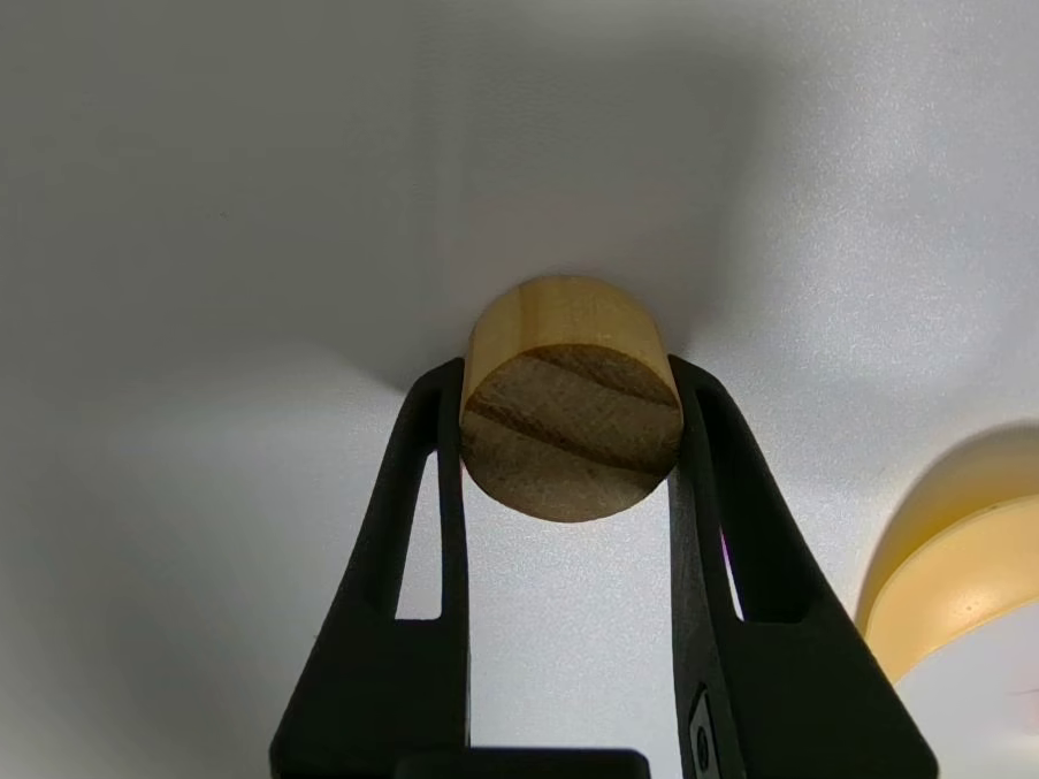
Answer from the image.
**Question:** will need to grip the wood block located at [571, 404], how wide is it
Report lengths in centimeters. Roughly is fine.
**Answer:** 3cm.

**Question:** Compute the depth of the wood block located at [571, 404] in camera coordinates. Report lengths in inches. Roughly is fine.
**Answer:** 4in.

